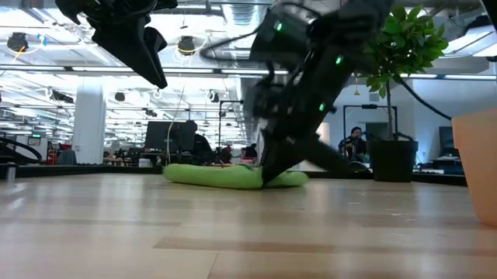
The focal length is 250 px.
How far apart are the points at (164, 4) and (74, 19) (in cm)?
12.5
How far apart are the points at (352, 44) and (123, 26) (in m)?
0.282
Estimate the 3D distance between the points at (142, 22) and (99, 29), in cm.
4.7
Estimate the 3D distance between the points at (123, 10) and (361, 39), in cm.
28.0
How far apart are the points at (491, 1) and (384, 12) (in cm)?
20.8
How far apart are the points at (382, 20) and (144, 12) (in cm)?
31.0
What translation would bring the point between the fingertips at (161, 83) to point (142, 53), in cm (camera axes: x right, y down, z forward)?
-1.2, -2.9, -2.9
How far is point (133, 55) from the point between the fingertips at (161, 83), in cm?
4.6
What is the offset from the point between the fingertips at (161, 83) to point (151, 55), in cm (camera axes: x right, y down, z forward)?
-1.8, -4.2, 1.6
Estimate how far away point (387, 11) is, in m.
0.320
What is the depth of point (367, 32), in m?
0.314
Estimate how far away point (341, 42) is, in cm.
33.6
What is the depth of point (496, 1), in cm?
37.4
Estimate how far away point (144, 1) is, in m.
0.323
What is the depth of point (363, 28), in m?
0.312
